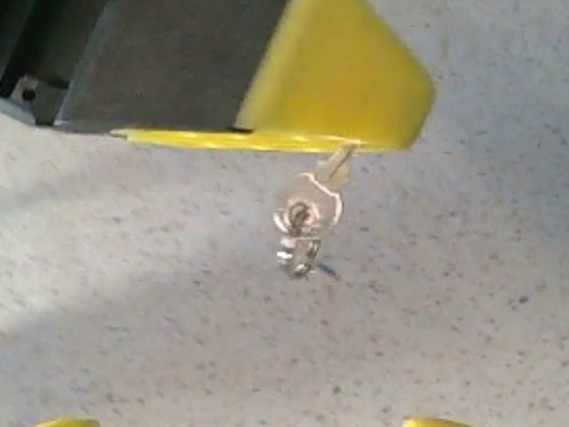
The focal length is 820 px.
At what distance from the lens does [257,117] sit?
0.147 meters

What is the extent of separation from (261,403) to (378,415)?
0.195 ft

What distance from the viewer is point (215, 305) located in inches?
18.26

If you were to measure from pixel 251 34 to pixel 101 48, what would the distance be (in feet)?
0.094

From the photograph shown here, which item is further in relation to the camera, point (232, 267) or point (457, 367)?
point (232, 267)

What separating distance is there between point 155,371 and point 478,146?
226mm

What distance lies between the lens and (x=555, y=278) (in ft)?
1.402

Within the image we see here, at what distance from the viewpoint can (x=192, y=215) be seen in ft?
1.658

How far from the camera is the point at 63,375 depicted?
0.459m

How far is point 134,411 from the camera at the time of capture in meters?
0.437

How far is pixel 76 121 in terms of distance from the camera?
151 mm

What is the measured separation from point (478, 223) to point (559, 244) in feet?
0.143

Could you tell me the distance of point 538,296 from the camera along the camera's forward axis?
0.423m

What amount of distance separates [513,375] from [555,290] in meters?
0.052

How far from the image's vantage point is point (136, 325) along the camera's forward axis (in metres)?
0.467

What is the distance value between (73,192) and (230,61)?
0.414 metres

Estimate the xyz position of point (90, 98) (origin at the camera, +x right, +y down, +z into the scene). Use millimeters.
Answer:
(-37, -22, 151)

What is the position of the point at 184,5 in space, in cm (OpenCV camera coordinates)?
(-1.9, -3.9, 14.8)

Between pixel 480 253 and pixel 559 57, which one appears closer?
pixel 480 253

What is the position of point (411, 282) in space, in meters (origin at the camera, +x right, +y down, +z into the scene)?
(0.067, 0.036, 0.444)
